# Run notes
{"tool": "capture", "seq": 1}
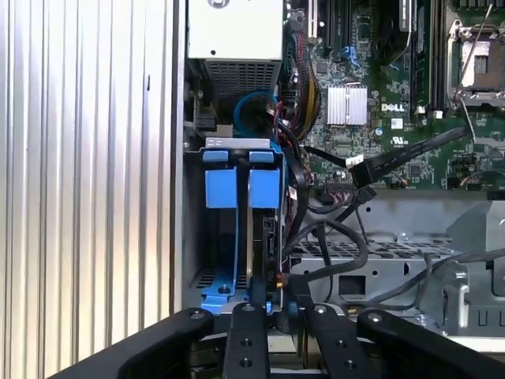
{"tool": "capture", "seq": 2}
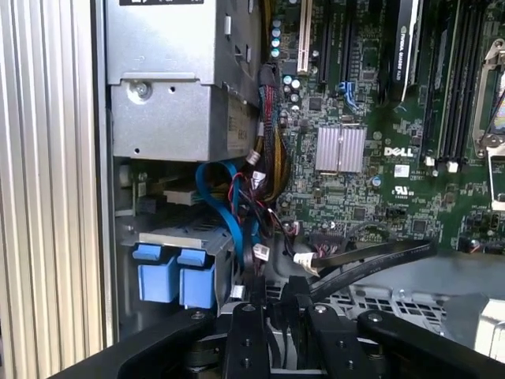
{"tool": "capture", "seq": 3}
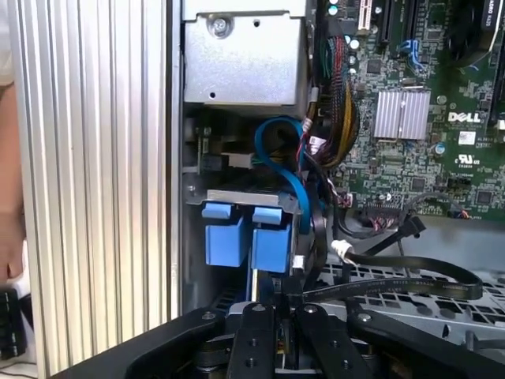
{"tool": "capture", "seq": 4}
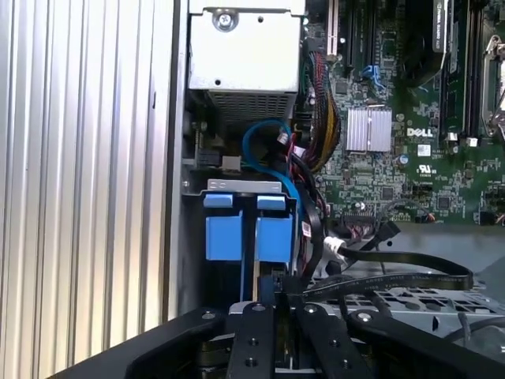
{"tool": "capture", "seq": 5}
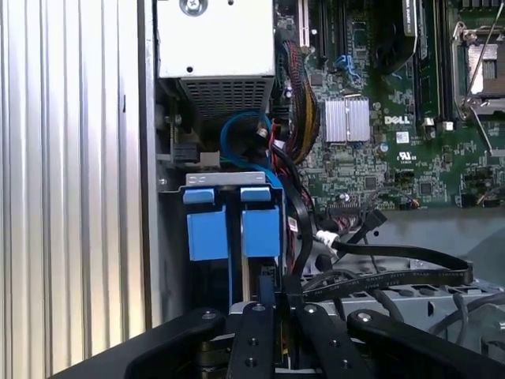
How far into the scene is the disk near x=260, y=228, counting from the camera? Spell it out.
Seventeen centimetres.
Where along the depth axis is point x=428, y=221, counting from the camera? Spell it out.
Thirty-three centimetres.
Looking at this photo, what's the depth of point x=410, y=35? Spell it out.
Twenty-four centimetres.
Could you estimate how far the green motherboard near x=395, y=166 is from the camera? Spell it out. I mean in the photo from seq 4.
Thirty-two centimetres.
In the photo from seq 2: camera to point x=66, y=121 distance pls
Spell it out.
Thirty-eight centimetres.
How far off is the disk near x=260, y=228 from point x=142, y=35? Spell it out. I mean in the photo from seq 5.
Twelve centimetres.
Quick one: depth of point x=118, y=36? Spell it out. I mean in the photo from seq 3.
Thirty-five centimetres.
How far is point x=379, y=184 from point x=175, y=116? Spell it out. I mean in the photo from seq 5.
Twenty-two centimetres.
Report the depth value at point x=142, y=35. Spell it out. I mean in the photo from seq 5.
Sixteen centimetres.
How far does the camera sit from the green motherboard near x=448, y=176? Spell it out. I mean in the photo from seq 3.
Twenty-nine centimetres.
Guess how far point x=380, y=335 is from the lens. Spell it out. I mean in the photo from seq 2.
Nine centimetres.
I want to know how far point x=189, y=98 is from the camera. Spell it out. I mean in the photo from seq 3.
Seventeen centimetres.
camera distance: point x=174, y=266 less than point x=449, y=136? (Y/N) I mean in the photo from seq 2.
Y.
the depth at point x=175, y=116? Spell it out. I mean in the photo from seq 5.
Nineteen centimetres.
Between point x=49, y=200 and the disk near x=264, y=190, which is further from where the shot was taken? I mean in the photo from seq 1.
Point x=49, y=200.
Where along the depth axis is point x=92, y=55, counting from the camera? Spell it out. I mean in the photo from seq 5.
Thirty-three centimetres.
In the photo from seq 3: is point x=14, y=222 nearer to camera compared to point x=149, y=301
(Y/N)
N.
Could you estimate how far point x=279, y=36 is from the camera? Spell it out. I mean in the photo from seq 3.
Sixteen centimetres.
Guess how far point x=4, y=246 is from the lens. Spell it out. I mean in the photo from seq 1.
Thirty-seven centimetres.
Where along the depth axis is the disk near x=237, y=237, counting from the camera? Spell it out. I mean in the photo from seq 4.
Eighteen centimetres.
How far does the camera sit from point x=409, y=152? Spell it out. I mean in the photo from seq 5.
Thirty-two centimetres.
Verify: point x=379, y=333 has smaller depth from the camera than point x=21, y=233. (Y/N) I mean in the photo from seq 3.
Y.
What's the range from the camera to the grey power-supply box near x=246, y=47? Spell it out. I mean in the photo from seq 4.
Eighteen centimetres.
